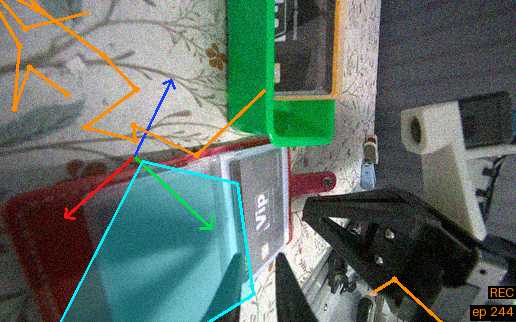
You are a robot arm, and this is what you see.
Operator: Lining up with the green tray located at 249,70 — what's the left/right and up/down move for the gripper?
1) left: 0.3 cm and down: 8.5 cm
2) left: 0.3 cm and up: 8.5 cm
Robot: 2)
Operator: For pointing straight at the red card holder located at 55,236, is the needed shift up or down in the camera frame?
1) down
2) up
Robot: 2)
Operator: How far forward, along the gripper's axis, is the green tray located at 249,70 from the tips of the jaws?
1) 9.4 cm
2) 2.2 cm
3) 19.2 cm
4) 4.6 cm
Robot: 4)
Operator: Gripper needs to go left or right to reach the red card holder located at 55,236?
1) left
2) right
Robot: 1)
